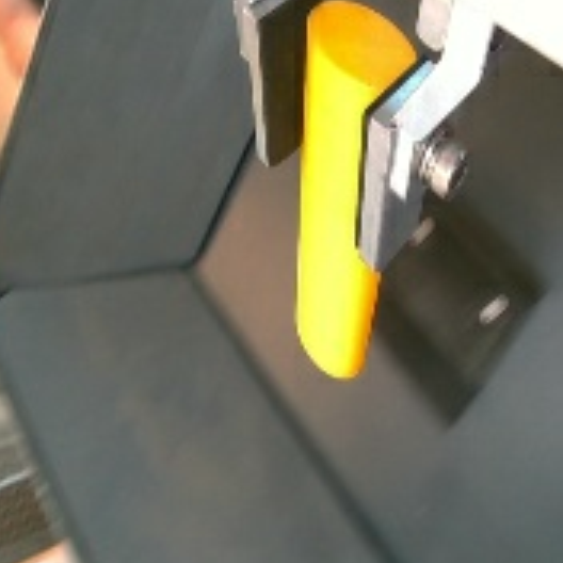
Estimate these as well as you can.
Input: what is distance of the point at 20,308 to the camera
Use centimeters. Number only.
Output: 55.7
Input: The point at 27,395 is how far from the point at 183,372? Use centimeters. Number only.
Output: 15.6
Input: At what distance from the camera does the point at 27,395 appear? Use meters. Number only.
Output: 0.514
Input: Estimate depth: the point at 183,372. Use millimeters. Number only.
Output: 522
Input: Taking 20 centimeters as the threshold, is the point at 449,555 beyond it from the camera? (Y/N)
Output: Y
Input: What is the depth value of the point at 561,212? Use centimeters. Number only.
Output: 36.7
